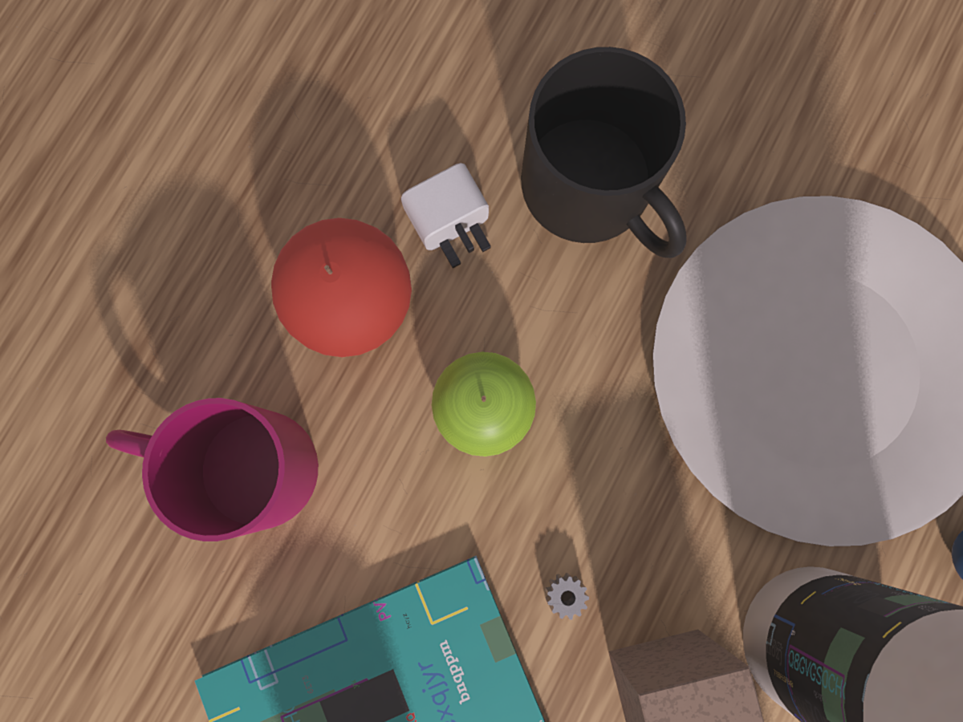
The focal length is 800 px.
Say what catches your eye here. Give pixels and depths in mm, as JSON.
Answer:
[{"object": "gear", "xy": [573, 602], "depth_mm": 474}, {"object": "plate", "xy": [818, 370], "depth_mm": 504}]

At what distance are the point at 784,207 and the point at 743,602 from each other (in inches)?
9.76

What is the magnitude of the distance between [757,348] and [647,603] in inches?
6.84

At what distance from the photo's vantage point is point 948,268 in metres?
0.50

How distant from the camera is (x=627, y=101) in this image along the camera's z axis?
0.49m

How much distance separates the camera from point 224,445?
498mm

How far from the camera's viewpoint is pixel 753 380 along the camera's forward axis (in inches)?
19.81

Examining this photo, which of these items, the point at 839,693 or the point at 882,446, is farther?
the point at 882,446

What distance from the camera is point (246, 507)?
49.3 cm

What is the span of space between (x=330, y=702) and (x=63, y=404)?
25.0cm

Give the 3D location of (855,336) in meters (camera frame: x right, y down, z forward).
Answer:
(0.238, -0.016, 0.507)

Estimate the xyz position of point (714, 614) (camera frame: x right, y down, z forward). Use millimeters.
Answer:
(142, 155, 487)

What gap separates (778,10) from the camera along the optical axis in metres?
0.54

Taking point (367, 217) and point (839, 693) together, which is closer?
point (839, 693)

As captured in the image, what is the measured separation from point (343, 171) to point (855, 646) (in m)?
0.40

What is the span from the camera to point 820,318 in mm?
509

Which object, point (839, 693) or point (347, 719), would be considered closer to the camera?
point (839, 693)

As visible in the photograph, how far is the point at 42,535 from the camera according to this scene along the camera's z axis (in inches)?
19.47
